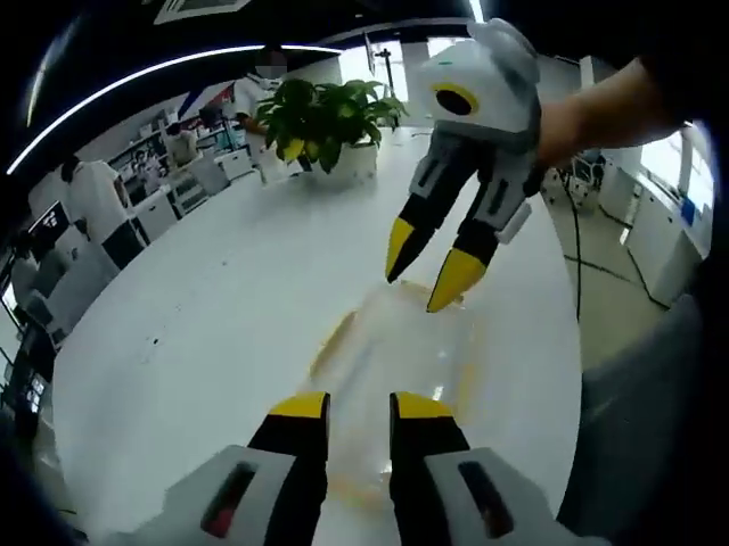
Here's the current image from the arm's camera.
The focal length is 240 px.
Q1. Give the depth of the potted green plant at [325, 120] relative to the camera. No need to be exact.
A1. 47 centimeters

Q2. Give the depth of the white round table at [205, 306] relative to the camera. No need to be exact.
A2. 35 centimeters

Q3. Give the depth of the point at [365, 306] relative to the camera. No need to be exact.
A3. 31 centimeters

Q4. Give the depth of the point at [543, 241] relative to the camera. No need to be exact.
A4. 36 centimeters

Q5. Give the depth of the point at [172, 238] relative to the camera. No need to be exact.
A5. 63 centimeters

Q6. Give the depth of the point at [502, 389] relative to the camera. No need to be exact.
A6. 20 centimeters

